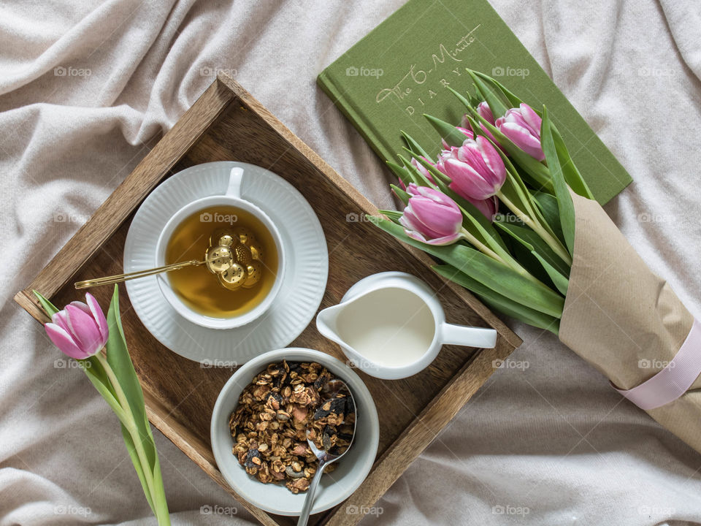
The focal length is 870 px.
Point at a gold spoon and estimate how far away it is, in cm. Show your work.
Location: (217, 261)
Edges: (74, 284), (261, 253)
Size in the image = sqrt((261 - 74)^2 + (284 - 253)^2) = 190 px
Physical size ≈ 14.1 cm
Depth = focal length * physical size / size in the image = 870 * 14.1 / 190 = 64.6 cm
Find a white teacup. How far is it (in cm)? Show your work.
Location: (206, 204)
Edges: (210, 328), (232, 169)
Size in the image = sqrt((232 - 210)^2 + (328 - 169)^2) = 161 px
Physical size ≈ 11.5 cm
Depth = focal length * physical size / size in the image = 870 * 11.5 / 161 = 62.1 cm
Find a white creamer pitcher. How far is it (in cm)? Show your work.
Location: (395, 326)
Edges: (316, 317), (496, 337)
Size in the image = sqrt((496 - 316)^2 + (337 - 317)^2) = 181 px
Physical size ≈ 13.2 cm
Depth = focal length * physical size / size in the image = 870 * 13.2 / 181 = 63.4 cm
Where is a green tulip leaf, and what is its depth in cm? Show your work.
Location: (128, 381)
Edges: (115, 285), (152, 501)
Size in the image = sqrt((152 - 115)^2 + (501 - 285)^2) = 219 px
Physical size ≈ 15.2 cm
Depth = focal length * physical size / size in the image = 870 * 15.2 / 219 = 60.4 cm
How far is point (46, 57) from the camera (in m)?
0.702
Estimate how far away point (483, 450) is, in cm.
72.1
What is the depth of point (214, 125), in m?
0.658
